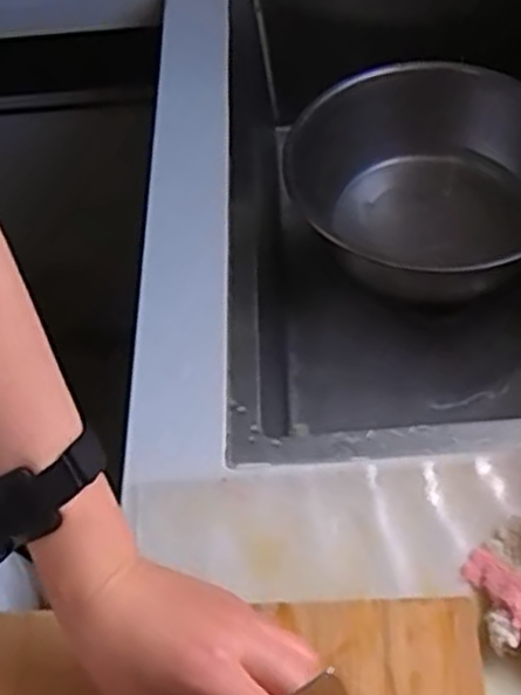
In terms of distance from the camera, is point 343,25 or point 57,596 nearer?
point 57,596

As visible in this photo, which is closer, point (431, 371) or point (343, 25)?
point (431, 371)

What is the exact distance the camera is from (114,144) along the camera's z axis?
1.03 meters

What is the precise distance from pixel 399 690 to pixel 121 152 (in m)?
0.76

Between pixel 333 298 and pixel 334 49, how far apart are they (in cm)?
32.5

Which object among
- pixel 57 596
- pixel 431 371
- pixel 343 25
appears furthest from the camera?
pixel 343 25

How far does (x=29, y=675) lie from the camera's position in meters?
0.48

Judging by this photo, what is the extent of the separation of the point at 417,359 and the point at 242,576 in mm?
390

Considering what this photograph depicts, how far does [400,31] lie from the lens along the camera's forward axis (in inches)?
37.23

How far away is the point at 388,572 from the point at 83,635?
190 millimetres

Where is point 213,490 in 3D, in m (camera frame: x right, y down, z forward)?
(-0.030, 0.095, 0.555)

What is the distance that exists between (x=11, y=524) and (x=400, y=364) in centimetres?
50.6

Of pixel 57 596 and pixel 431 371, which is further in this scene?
pixel 431 371

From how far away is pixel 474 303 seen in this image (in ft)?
2.81

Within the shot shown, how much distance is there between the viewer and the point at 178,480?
0.57m

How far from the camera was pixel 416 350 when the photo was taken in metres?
0.84

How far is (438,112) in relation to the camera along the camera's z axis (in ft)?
3.14

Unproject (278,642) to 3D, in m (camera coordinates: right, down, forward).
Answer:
(0.010, 0.147, 0.419)

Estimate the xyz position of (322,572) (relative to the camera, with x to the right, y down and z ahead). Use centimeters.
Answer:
(3.9, 13.8, 51.0)

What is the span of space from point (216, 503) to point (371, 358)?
34.0cm

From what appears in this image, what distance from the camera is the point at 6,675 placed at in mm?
483

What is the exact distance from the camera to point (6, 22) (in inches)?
39.66

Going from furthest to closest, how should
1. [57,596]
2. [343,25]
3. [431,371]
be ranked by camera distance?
[343,25], [431,371], [57,596]
